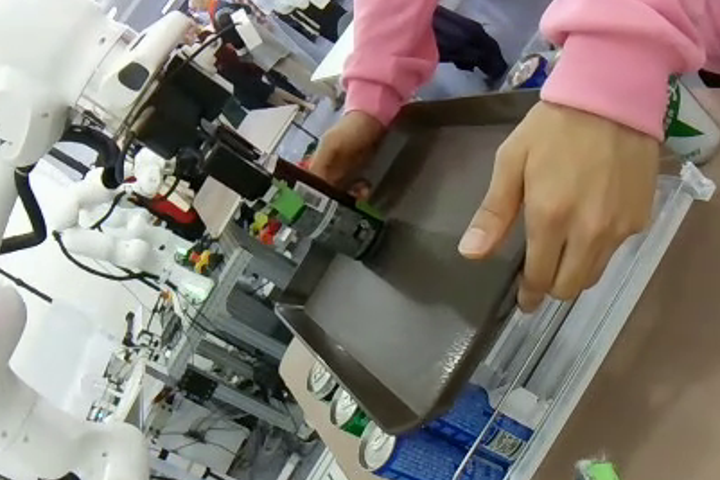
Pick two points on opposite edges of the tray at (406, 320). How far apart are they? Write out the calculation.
Physical span ≈ 31.5 cm
Edges: (342, 386), (536, 94)
Span in the image = sqrt((536 - 342)^2 + (386 - 94)^2) = 351 px
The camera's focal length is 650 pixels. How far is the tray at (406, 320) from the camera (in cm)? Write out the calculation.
Depth = focal length * physical span / span in the image = 650 * 31.5 / 351 = 58.3 cm
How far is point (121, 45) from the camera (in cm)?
47.9
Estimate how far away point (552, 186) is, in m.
0.396
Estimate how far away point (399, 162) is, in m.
0.748
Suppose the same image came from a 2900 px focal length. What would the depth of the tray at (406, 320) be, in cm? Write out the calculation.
Depth = focal length * physical span / span in the image = 2900 * 31.5 / 351 = 260.3 cm
